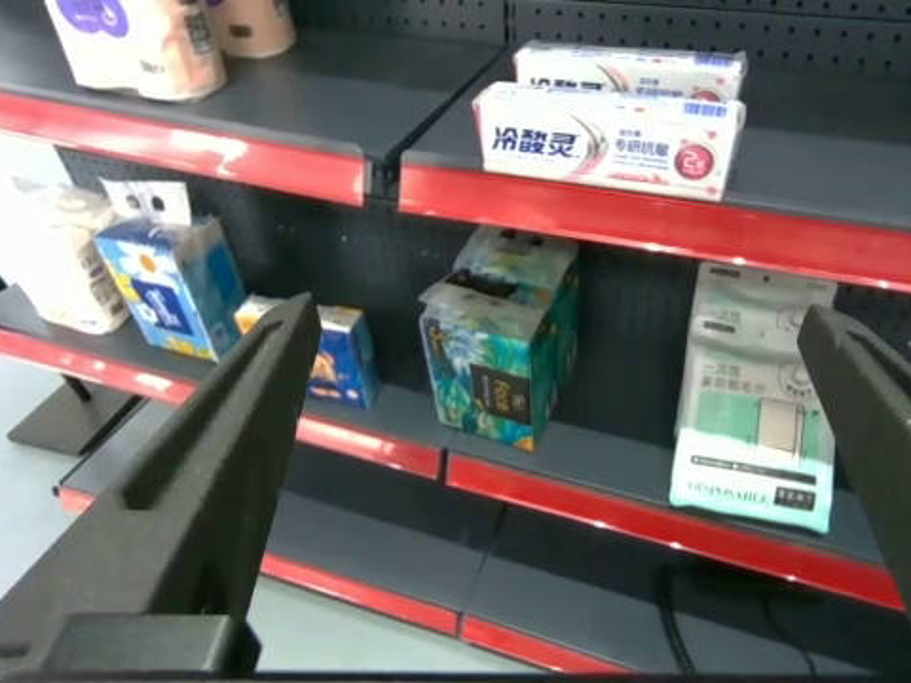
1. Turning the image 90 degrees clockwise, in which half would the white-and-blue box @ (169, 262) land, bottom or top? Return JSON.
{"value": "top"}
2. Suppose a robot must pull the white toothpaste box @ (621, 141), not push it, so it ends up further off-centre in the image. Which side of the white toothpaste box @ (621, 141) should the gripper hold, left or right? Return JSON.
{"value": "right"}
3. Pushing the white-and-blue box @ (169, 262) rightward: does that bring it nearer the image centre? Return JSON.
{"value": "yes"}
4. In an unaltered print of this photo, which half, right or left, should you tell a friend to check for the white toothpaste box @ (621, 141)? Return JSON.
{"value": "right"}
